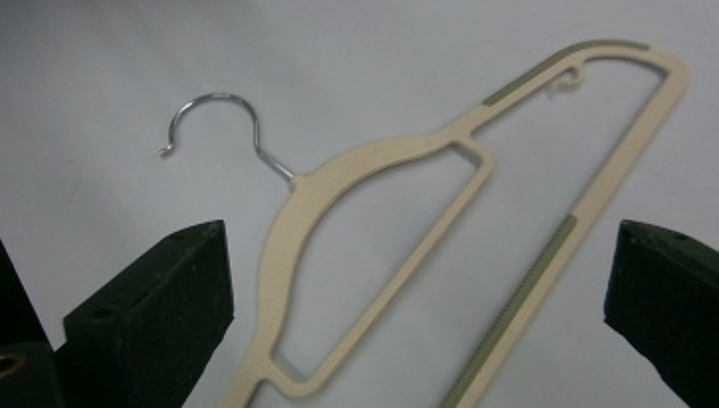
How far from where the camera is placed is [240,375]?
0.184 meters

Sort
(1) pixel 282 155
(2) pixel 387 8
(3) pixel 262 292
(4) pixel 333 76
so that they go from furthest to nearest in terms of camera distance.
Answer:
(2) pixel 387 8
(4) pixel 333 76
(1) pixel 282 155
(3) pixel 262 292

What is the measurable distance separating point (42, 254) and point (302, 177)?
0.418 ft

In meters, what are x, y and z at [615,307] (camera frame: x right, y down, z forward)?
(0.055, 0.022, 0.090)

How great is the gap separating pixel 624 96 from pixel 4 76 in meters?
0.355

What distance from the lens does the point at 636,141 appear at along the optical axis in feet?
0.755

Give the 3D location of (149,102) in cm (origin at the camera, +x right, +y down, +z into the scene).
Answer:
(-11.6, -5.6, 24.4)

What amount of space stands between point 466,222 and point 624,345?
9.3 centimetres

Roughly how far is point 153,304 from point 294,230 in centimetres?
14.2

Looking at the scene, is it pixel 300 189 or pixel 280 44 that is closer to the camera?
pixel 300 189

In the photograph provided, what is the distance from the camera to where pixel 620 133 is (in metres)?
0.238

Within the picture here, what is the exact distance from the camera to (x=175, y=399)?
2.88 inches

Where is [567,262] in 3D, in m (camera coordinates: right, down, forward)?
(0.104, 0.029, 0.209)

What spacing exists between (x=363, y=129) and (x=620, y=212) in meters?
0.144

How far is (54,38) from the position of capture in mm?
260

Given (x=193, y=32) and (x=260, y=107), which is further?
(x=193, y=32)

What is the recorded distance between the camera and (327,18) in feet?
0.882

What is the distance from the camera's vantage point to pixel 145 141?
9.20 inches

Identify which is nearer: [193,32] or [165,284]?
[165,284]

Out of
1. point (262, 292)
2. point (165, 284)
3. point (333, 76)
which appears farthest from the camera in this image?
point (333, 76)

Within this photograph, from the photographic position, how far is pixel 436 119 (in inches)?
9.46

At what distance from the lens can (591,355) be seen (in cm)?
19.1

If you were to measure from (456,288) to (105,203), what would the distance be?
0.585 ft
